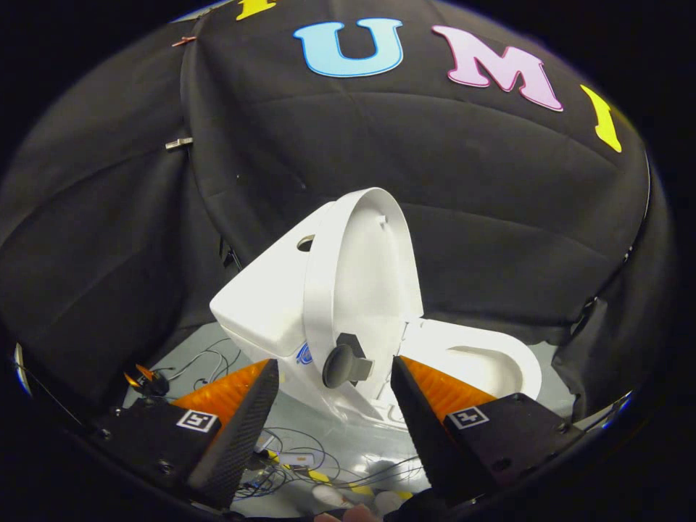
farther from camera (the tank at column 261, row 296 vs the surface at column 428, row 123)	surface at column 428, row 123
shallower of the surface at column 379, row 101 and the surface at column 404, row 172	surface at column 379, row 101
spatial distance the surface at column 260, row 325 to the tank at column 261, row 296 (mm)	48
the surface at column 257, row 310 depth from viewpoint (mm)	246
